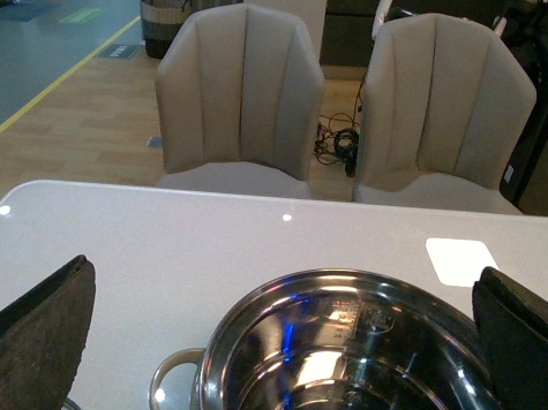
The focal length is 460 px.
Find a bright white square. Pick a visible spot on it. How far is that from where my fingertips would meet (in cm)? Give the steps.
Where the fingertips would meet: pixel (280, 275), depth ≈ 10.2 cm
Bright white square: pixel (460, 259), depth ≈ 67.0 cm
Forward = object depth − fingertip depth = 67.0 − 10.2 = 56.8 cm
Right of the fingertips ≈ 31.5 cm
Down from the fingertips ≈ 9.7 cm
Straight-line distance = √(forward² + right² + down²) = √(56.8² + 31.5² + 9.7²) = 65.7 cm
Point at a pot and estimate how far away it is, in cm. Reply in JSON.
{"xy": [329, 357], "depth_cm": 41.8}
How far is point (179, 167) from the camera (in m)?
1.44
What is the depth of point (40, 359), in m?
0.08
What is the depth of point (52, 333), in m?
0.08
